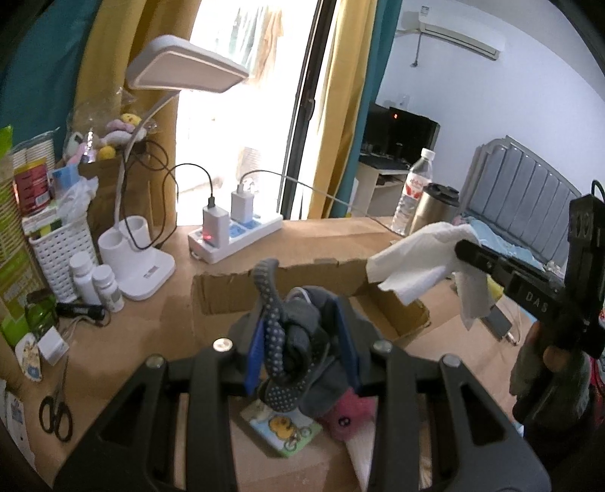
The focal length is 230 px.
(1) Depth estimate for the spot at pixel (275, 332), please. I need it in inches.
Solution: Around 3.8 inches
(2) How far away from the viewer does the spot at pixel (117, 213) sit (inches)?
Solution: Around 9.8 inches
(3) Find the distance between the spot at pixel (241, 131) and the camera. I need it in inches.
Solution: Around 61.1 inches
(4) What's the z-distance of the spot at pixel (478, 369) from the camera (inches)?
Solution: Around 9.5 inches
